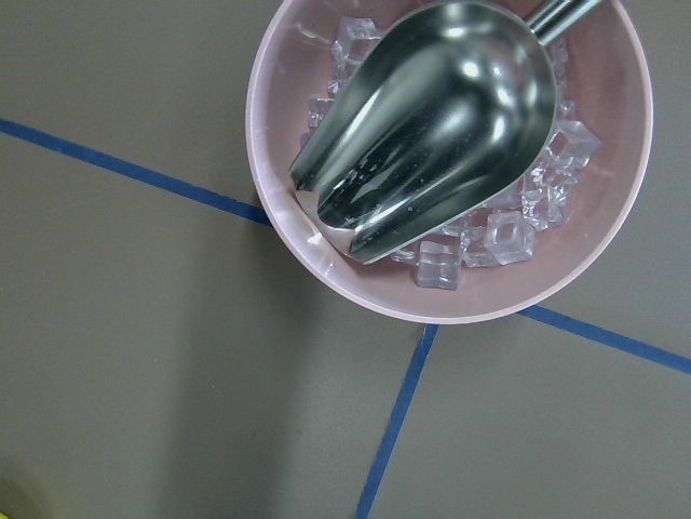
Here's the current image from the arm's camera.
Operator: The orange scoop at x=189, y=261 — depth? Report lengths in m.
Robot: The camera can't see the orange scoop from here.
